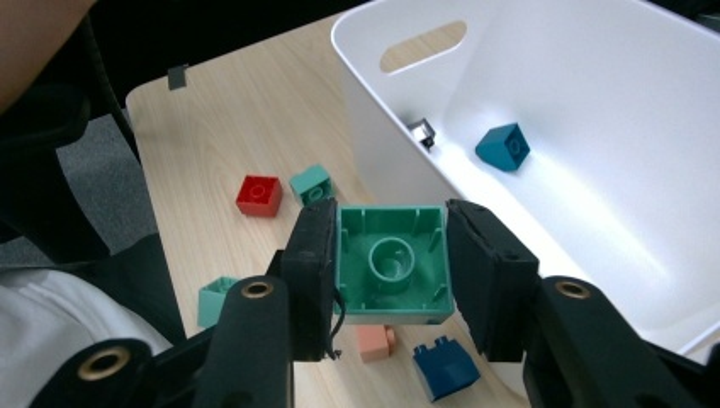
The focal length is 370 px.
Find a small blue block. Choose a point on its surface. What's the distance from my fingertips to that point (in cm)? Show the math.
Where the fingertips would meet: pixel (388, 225), depth ~ 11.2 cm
Small blue block: pixel (501, 148), depth ~ 32.2 cm
Ahead = object depth - fingertip depth = 32.2 - 11.2 = 21.0 cm
Right of the fingertips ~ 11.6 cm
Down from the fingertips ~ -5.4 cm
Straight-line distance = sqrt(ahead**2 + right**2 + down**2) = sqrt(21.0**2 + 11.6**2 + (-5.4)**2) = 24.6 cm
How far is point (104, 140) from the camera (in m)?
1.320
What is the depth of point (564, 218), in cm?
30.6
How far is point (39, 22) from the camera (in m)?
0.281
